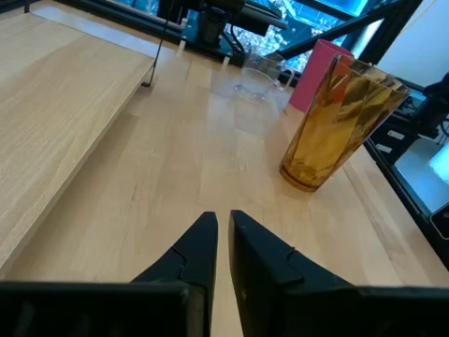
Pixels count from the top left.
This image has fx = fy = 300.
The span of the amber tumbler at <359, 95> from edge to edge is 7.5 centimetres.
The amber tumbler at <359, 95> sits 31.9 centimetres from the camera.
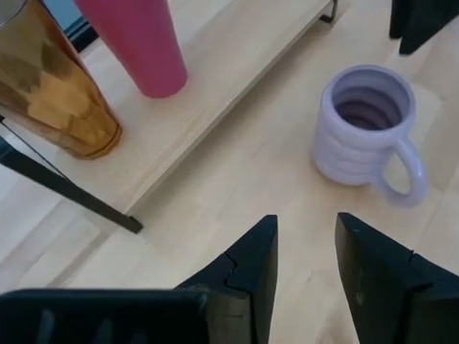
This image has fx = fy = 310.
The span of the light purple mug at <367, 111> from edge to edge is 8.4 centimetres.
The light purple mug at <367, 111> sits 32.2 centimetres from the camera.
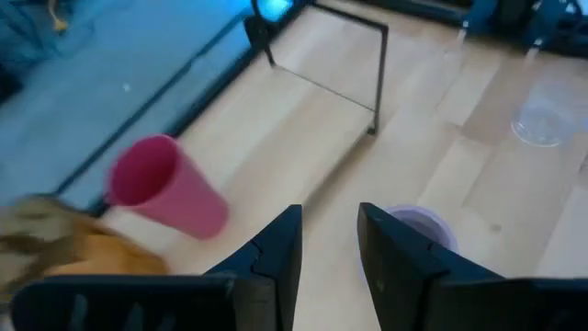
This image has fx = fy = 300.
The span of the red cup at <153, 165> from edge to edge is 6.6 centimetres.
The red cup at <153, 165> sits 29.4 centimetres from the camera.
